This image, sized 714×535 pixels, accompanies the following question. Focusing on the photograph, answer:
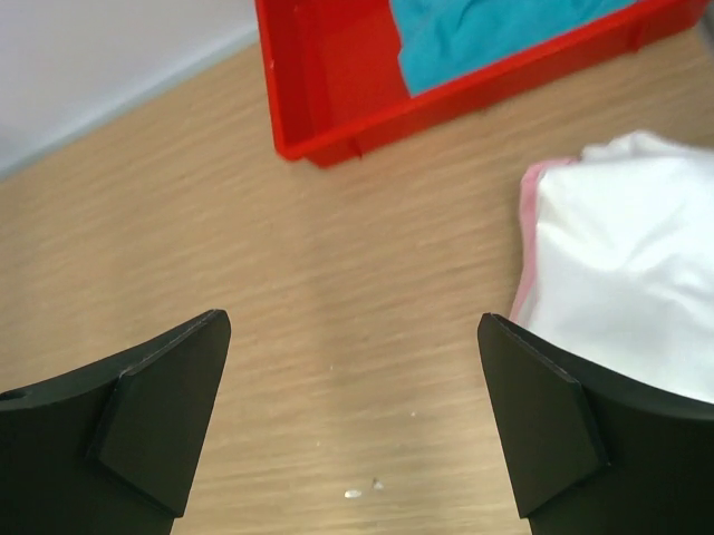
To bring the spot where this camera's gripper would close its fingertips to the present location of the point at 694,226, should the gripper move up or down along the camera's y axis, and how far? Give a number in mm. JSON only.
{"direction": "up", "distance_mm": 45}

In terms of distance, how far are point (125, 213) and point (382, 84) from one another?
0.431 meters

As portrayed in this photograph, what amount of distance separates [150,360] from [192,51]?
27.59 inches

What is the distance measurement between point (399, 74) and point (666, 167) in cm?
32.2

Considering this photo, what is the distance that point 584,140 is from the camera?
42.8cm

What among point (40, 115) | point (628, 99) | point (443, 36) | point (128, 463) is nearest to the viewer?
point (128, 463)

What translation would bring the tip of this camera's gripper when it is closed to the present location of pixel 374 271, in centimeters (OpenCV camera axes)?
(2.0, -1.3, 33.7)

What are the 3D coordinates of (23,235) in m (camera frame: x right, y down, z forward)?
(-0.584, -0.055, 0.754)

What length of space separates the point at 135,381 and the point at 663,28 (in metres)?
0.509

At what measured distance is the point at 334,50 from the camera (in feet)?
1.876

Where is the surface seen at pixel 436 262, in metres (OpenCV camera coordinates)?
(0.082, -0.005, 0.461)

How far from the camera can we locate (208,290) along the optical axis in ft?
1.873

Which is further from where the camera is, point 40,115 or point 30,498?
point 40,115

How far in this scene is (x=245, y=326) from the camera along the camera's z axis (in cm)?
53.7

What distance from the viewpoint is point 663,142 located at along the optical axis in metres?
0.326

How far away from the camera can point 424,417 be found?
1.422 feet

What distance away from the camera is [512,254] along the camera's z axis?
1.417 feet

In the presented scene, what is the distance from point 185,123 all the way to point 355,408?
1.599 feet

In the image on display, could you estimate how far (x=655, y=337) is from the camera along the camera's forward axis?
279mm

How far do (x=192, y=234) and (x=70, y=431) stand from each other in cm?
56.9

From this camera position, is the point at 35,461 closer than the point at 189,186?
Yes

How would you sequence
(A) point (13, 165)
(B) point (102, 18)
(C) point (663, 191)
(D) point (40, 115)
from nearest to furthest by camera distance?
(C) point (663, 191) < (B) point (102, 18) < (D) point (40, 115) < (A) point (13, 165)

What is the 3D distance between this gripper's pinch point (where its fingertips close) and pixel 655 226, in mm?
267

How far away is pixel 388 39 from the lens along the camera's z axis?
541mm

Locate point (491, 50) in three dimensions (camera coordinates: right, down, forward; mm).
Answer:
(141, -230, 461)

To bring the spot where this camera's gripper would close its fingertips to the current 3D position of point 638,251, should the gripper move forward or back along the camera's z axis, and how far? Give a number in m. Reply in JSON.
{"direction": "forward", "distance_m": 0.157}

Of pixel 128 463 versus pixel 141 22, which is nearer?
pixel 128 463
